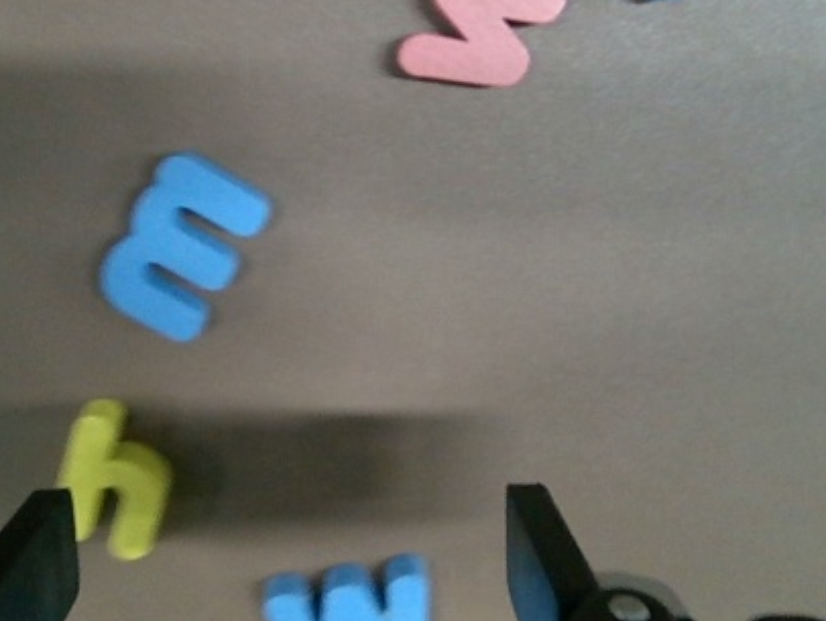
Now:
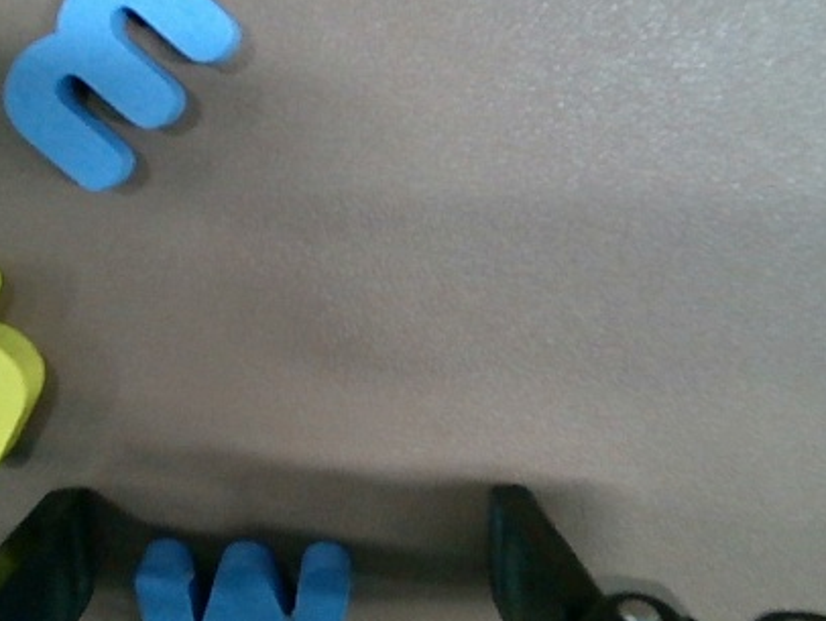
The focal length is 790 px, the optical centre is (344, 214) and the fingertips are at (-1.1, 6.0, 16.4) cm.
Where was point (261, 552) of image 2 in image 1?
[354, 567]
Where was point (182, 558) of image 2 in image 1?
[298, 580]
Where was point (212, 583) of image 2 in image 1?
[323, 595]
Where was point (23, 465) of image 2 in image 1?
[170, 539]
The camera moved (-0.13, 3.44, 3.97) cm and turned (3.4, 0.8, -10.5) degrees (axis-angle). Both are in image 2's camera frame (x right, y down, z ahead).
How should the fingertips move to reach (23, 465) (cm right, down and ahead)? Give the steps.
Same point in image 1: (170, 539)
Lens distortion: small
Without the rotation = (170, 539) rotated by (-3.4, -0.8, 10.5) degrees = (91, 557)
Shift in y = 557 - 465 = 92 px
Pixels from centre = 557 - 214 = 343 px
Depth = (focal length * move down - pixels from centre * move ahead) / shift = (790 * 3.44 - 343 * 3.97) / 92 = (2717.6 - 1361.71) / 92 = 1355.89 / 92 = 14.7 cm
Right of the camera = (x - centre x) * depth / focal length = (23 - 344) * 14.7 / 790 = -6.0 cm
Down from the camera = (y - centre y) * depth / focal length = (465 - 214) * 14.7 / 790 = 4.7 cm
From the fingertips = (right, down, depth) - fingertips = (-6.0, 4.7, 14.7) - (-1.1, 6.0, 16.4) = (-4.9, -1.3, -1.7) cm
Would closing now pinch that exact spot? maybe
